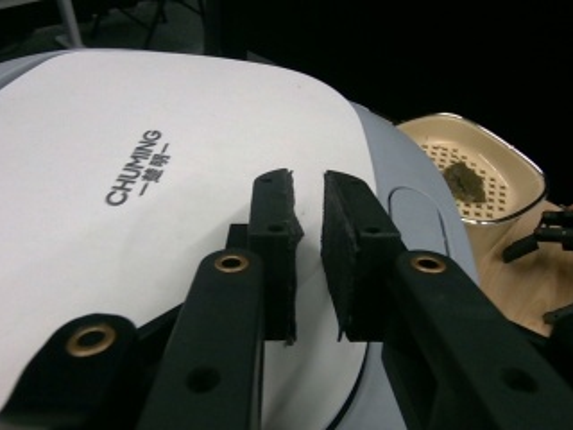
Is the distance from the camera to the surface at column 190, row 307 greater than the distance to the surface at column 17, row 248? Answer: no
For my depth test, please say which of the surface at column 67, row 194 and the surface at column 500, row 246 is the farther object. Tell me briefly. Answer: The surface at column 500, row 246 is further.
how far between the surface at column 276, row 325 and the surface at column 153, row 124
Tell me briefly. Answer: Roughly 10.0 cm.
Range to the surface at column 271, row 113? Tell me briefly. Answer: The depth is 16.1 cm.
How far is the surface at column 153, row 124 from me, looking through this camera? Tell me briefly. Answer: It's roughly 14.7 cm from the lens.
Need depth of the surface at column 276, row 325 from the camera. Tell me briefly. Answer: I'd say 8.3 cm.
